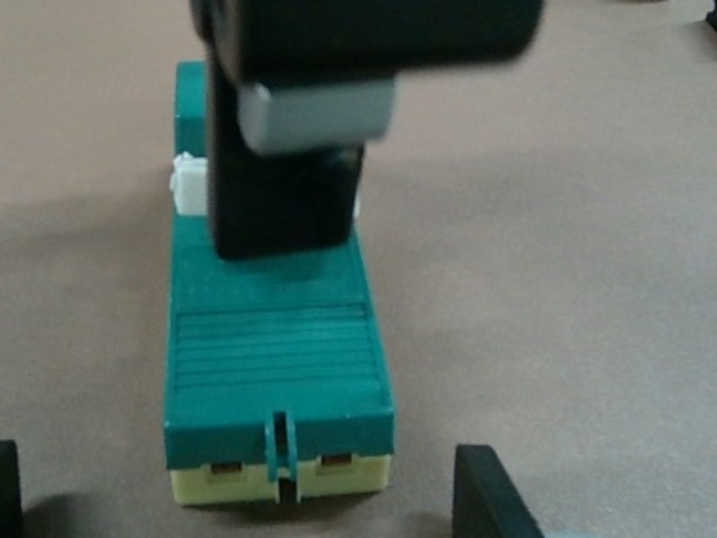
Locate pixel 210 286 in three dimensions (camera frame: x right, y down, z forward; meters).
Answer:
(-0.031, 0.004, 0.153)

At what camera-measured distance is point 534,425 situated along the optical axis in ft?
0.566

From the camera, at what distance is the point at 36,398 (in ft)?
0.547

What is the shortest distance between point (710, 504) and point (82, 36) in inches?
10.54

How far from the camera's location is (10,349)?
0.576ft

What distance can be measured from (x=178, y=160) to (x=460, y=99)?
0.144m

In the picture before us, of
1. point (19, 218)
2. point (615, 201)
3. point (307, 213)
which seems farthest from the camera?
point (615, 201)

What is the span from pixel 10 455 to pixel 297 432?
0.059 meters

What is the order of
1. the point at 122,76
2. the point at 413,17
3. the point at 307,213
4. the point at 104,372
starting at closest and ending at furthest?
the point at 413,17 < the point at 307,213 < the point at 104,372 < the point at 122,76

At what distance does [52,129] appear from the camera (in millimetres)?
242

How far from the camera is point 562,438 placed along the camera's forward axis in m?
0.171

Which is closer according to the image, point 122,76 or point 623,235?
point 623,235

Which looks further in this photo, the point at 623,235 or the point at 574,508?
the point at 623,235

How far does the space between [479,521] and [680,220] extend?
5.16 inches

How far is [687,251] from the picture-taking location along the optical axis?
0.712ft

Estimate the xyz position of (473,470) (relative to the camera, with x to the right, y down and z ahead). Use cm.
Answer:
(2.1, 3.7, 14.2)

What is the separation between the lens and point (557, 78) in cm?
28.3

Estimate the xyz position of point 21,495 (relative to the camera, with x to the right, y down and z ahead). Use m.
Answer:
(-0.071, 0.047, 0.151)

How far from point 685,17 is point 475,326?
21.5 cm

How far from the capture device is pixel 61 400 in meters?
0.167

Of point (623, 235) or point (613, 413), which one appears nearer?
point (613, 413)

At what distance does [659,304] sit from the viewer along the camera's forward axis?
7.94 inches

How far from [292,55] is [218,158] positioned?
38 millimetres
